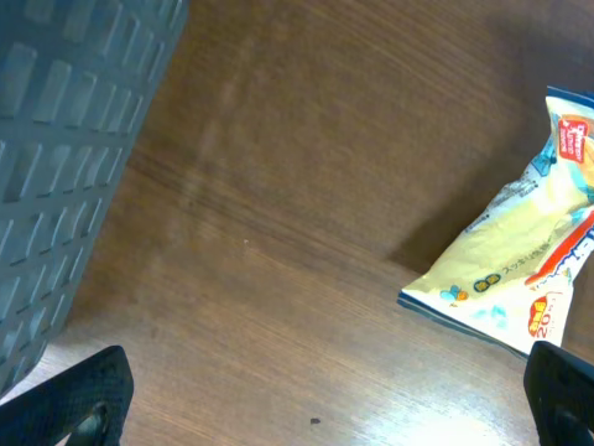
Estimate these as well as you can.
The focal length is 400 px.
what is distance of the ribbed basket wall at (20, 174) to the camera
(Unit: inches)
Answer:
Depth: 7.0in.
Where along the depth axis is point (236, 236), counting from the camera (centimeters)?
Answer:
Its depth is about 32.1cm.
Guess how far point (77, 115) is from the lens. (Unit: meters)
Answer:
Somewhere near 0.200m.
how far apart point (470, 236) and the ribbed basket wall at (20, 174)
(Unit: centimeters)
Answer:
My estimate is 27.2cm.
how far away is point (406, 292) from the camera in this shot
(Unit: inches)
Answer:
Roughly 11.5in.
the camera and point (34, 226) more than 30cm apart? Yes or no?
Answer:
No
